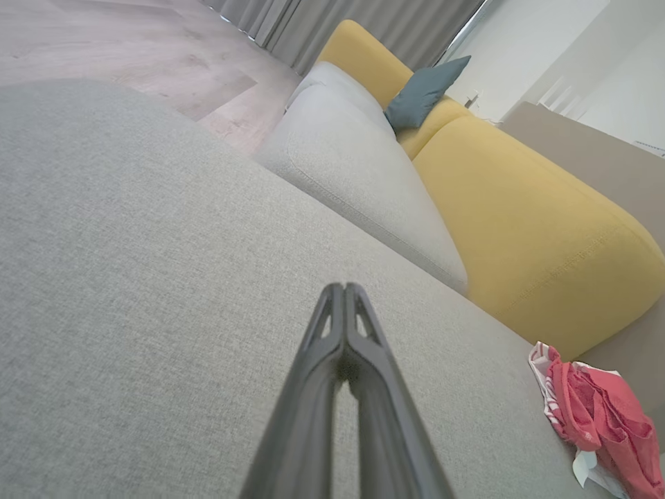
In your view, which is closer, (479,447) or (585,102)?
(479,447)

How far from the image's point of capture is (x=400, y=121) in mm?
1920

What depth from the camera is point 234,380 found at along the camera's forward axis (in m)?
0.206

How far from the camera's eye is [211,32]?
2505 mm

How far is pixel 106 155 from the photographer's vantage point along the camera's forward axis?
0.940ft

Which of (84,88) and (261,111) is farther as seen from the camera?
(261,111)

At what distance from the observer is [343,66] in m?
2.680

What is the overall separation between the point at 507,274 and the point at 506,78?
1.742 meters

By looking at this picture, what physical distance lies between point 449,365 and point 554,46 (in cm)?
210.2

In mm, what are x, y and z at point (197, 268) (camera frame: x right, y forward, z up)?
(-98, 249, -14)

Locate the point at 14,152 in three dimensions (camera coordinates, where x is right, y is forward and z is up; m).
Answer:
(-0.223, 0.236, 0.069)

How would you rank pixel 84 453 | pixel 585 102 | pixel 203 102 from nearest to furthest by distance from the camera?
1. pixel 84 453
2. pixel 203 102
3. pixel 585 102

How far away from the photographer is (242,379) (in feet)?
0.689

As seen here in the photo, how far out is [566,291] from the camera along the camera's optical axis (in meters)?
0.713

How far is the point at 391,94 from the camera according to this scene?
268.3 centimetres

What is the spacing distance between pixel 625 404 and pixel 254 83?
7.792ft

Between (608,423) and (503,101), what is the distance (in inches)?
76.60
